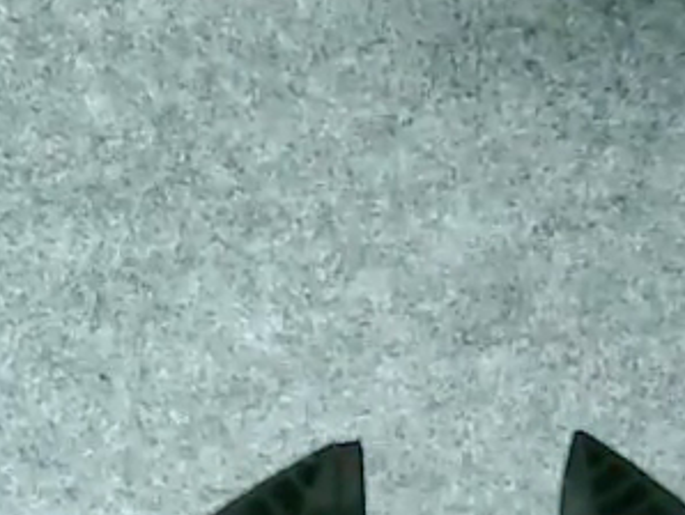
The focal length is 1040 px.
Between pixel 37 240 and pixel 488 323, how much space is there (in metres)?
0.098

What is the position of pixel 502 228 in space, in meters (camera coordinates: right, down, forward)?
(0.033, -0.006, 0.210)

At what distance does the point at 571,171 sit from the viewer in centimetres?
20.5

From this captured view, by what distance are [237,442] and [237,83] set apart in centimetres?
7.9

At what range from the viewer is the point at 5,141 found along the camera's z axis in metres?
0.224

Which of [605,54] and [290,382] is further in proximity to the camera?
[290,382]

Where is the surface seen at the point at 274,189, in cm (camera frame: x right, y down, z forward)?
(-1.4, -1.4, 21.7)

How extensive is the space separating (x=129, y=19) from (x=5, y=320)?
7.2cm

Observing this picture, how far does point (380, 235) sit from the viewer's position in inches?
8.47

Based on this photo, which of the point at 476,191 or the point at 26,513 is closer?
the point at 476,191

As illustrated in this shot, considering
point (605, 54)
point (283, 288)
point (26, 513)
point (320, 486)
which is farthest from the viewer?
point (26, 513)

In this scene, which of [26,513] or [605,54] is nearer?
[605,54]

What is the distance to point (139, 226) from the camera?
22.4 cm

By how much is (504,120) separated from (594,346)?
51 millimetres

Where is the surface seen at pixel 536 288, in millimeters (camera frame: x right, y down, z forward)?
(40, 6, 212)

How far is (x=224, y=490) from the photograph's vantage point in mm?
236

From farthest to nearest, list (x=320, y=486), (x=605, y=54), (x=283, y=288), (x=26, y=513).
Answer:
(x=26, y=513) > (x=283, y=288) > (x=605, y=54) > (x=320, y=486)

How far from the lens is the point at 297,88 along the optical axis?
8.29 inches

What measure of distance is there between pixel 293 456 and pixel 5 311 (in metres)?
0.070

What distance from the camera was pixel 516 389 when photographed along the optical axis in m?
0.218

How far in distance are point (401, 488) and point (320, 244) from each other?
58mm

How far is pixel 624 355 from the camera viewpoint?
0.212 meters

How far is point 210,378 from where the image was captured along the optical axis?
9.05 inches
